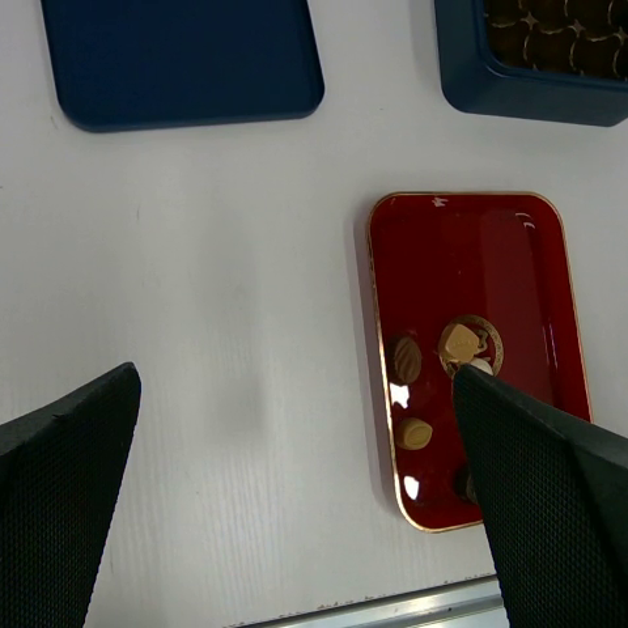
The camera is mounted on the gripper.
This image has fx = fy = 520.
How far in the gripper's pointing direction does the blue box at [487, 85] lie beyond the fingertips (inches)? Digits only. 11.6
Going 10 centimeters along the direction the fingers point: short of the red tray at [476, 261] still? yes
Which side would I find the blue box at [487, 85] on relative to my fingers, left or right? right
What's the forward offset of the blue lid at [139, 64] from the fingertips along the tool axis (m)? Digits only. 0.280
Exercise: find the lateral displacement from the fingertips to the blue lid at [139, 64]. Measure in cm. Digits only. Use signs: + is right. -11.1
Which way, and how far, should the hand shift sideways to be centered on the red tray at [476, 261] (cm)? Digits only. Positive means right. 13.7
